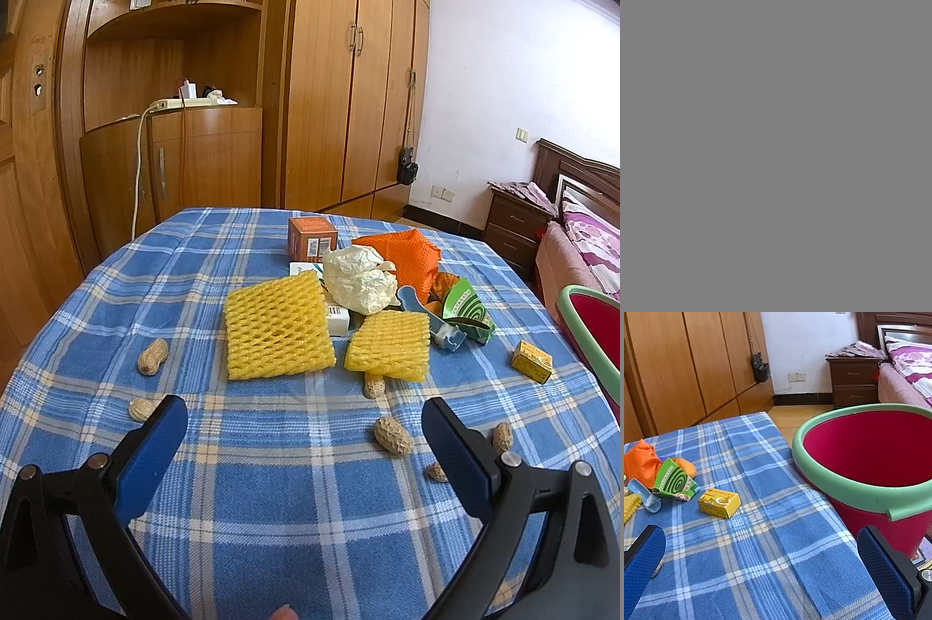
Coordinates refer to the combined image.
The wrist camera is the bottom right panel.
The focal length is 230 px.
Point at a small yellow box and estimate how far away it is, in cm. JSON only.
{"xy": [719, 502], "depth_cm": 24.0}
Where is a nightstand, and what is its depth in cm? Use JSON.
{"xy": [854, 380], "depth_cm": 168.9}
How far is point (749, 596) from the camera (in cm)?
15.6
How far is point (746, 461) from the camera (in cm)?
34.4
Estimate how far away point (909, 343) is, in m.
1.442
